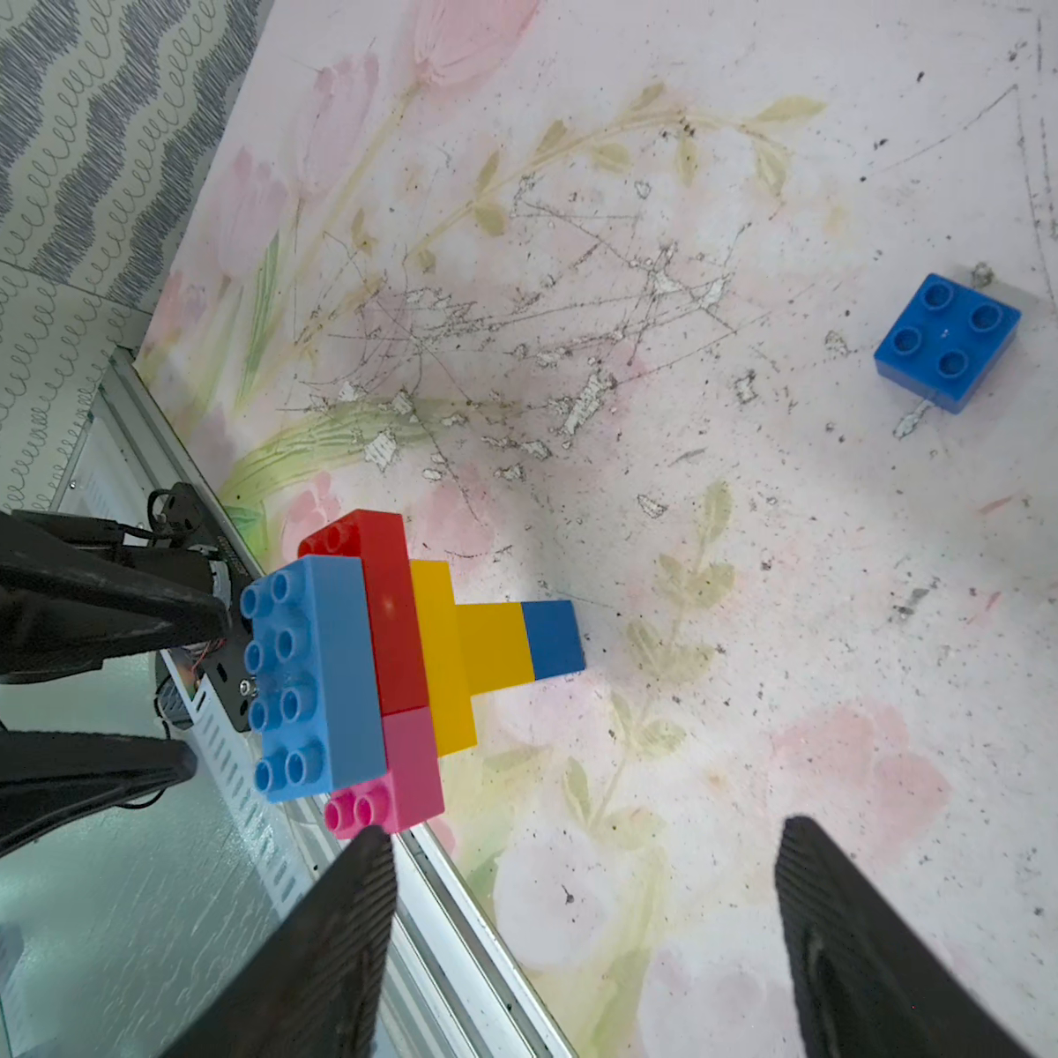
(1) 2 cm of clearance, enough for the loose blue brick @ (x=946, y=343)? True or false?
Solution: false
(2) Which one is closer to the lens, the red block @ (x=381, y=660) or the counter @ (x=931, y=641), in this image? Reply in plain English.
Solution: The red block.
